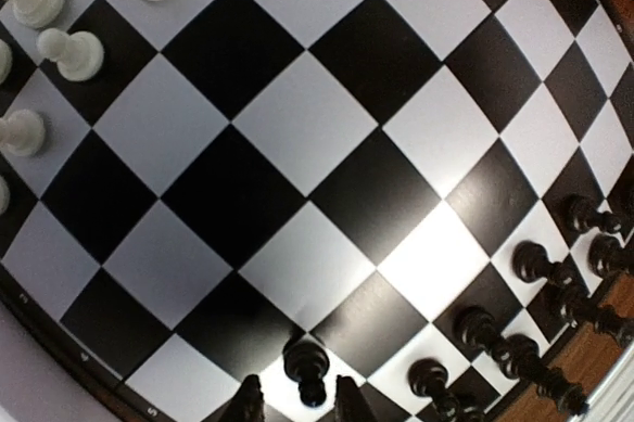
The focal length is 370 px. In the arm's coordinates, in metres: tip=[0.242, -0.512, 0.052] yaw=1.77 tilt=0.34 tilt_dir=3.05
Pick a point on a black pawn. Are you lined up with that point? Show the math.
Black pawn: pixel (306, 362)
Where the gripper would land: (294, 360)
Offset right in the image ≈ 0.004 m
Offset up in the image ≈ -0.001 m
Image right, in the arm's axes = (cos(yaw), sin(yaw)) = (cos(1.77), sin(1.77)) = (-0.198, 0.980)
Image up, in the arm's axes = (-sin(yaw), cos(yaw)) = (-0.980, -0.198)
Move = offset right × image right + offset up × image up = 0.004 × (-0.198, 0.980) + (-0.001) × (-0.980, -0.198) = (0.000, 0.004) m
New position = tip + move = (0.242, -0.512) + (0.000, 0.004) = (0.242, -0.508) m
Length of the move = √(0.000² + 0.004²) = 0.004 m
Lined up (within 0.02 m)? 0.004 < 0.02, so yes
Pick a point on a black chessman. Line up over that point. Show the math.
Black chessman: pixel (511, 362)
Where the gripper would land: (294, 360)
Offset right in the image ≈ 0.088 m
Offset up in the image ≈ -0.015 m
Image right, in the arm's axes = (cos(yaw), sin(yaw)) = (cos(1.77), sin(1.77)) = (-0.198, 0.980)
Image up, in the arm's axes = (-sin(yaw), cos(yaw)) = (-0.980, -0.198)
Move = offset right × image right + offset up × image up = 0.088 × (-0.198, 0.980) + (-0.015) × (-0.980, -0.198) = (-0.003, 0.089) m
New position = tip + move = (0.242, -0.512) + (-0.003, 0.089) = (0.239, -0.423) m
Length of the move = √((-0.003)² + 0.089²) = 0.089 m
Already lined up (within 0.02 m)? 0.089 ≥ 0.02, so no
